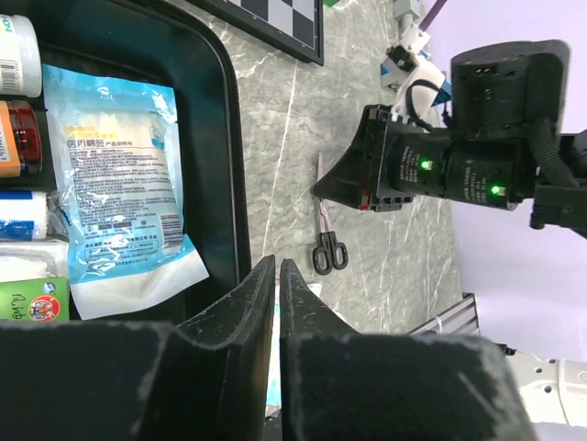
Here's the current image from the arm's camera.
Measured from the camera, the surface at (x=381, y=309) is 50.7 centimetres away.
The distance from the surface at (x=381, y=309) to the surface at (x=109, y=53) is 43.4 centimetres.
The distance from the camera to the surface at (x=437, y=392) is 3.0 centimetres.
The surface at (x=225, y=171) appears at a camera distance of 26.1 centimetres.
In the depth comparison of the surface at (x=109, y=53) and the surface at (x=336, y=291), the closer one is the surface at (x=109, y=53).
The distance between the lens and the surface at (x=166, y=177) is 28.1 centimetres.
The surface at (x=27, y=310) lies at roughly 20.2 centimetres from the camera.
